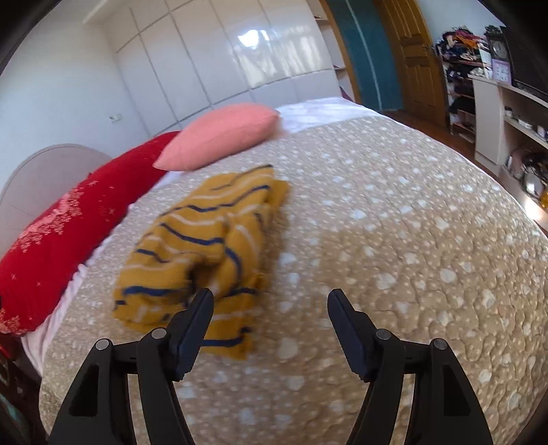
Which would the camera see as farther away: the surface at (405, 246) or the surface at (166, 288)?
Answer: In this photo, of the surface at (405, 246) and the surface at (166, 288), the more distant one is the surface at (405, 246).
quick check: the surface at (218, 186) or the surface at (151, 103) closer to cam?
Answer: Looking at the surface at (218, 186) and the surface at (151, 103), what sits nearer the lens is the surface at (218, 186).
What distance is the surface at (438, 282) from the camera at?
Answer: Looking through the camera, the surface at (438, 282) is about 5.0 in away.
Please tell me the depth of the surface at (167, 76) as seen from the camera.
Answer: The surface at (167, 76) sits 61.3 in from the camera.
